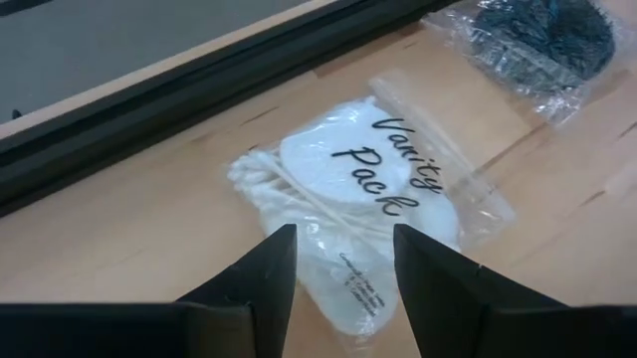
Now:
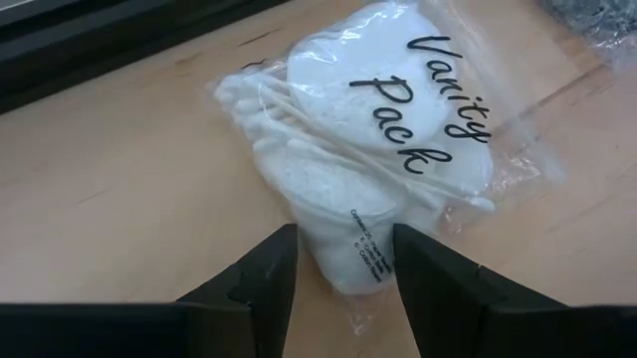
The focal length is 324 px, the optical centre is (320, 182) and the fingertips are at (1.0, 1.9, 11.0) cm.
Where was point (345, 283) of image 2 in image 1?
[343, 320]
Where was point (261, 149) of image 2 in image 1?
[265, 213]
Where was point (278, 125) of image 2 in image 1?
[278, 193]
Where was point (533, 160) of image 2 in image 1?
[490, 209]
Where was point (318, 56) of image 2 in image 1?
[304, 139]
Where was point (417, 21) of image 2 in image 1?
[376, 111]
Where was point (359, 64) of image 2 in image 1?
[337, 141]
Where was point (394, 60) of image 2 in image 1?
[363, 135]
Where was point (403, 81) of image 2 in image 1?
[372, 149]
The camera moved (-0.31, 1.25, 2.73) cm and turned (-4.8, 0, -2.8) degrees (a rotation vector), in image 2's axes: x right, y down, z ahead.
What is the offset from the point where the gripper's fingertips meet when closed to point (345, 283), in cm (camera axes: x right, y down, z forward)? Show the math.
Same point in image 1: (343, 320)
Lens distortion: small
Corrected for the turn = (343, 320) rotated by (4.8, 0, 2.8) degrees = (336, 290)
Shift in x = 336 - 345 = -9 px, too small to triangulate
Estimated depth ≈ 9.8 cm
Right of the camera = (x - centre x) · depth / focal length = (345 - 320) · 9.8 / 324 = 0.8 cm
Down from the camera = (y - centre y) · depth / focal length = (283 - 182) · 9.8 / 324 = 3.1 cm
Offset = (right, down, depth) - fingertips = (0.8, 3.1, 9.8) - (1.0, 1.9, 11.0) = (-0.2, 1.2, -1.2) cm
Between the fingers? yes
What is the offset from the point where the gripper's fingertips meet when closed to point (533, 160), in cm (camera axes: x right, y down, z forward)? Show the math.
Same point in image 1: (490, 209)
Lens distortion: small
Corrected for the turn = (490, 209) rotated by (4.8, 0, 2.8) degrees = (488, 190)
Shift in x = 488 - 533 = -45 px
Pixels from centre = 488 - 320 = 168 px
Depth = (focal length · move right - pixels from centre · move ahead) / shift = (324 · (-0.31) - 168 · 2.73) / (-45) = (-100.44 - 458.64) / (-45) = -559.08 / (-45) = 12.4 cm
Right of the camera ≈ 8.3 cm
Down from the camera ≈ -0.8 cm
Offset = (right, down, depth) - fingertips = (8.3, -0.8, 12.4) - (1.0, 1.9, 11.0) = (7.3, -2.7, 1.4) cm
Between the fingers? no
